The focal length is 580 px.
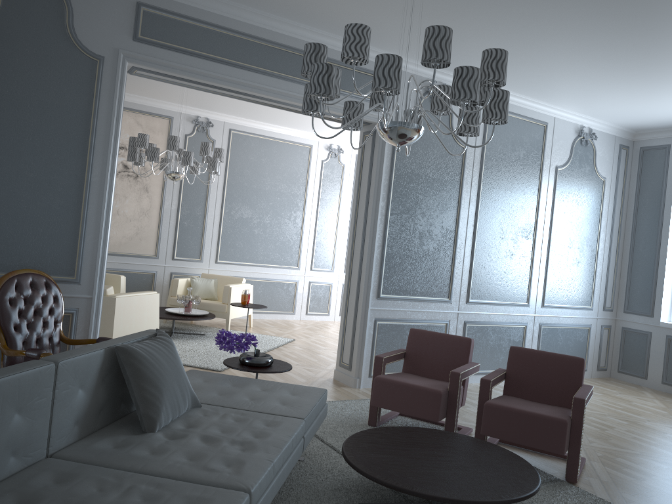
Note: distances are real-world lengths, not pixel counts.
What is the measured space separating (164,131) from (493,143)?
13.9 ft

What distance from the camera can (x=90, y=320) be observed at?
370 cm

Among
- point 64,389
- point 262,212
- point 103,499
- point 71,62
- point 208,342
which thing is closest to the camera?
point 103,499

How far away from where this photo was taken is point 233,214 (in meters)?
7.99

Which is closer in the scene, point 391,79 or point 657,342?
point 391,79

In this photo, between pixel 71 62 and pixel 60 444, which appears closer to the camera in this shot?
pixel 60 444

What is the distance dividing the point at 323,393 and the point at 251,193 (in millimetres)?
5383

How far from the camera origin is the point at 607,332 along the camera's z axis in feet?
21.2

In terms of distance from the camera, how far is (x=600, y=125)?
6.18 m

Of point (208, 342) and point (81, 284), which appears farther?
point (208, 342)

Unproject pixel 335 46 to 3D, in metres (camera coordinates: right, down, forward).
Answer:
(0.00, -1.52, 4.51)

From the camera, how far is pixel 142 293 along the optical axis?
5150 millimetres

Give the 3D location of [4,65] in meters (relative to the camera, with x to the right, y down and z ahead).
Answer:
(-1.94, -1.03, 3.40)

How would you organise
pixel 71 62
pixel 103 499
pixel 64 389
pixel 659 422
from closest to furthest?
pixel 103 499
pixel 64 389
pixel 71 62
pixel 659 422

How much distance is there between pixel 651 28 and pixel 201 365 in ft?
13.7

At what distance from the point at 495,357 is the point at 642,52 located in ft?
9.57

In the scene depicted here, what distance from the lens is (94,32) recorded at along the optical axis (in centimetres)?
364

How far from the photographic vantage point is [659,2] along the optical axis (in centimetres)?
338

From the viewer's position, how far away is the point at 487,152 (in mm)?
5397

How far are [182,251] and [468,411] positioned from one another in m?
4.59

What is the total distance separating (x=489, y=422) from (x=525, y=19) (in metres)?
2.55

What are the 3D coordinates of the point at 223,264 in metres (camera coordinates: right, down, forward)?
(-1.54, 0.30, 7.96)

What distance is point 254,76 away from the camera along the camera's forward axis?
419cm
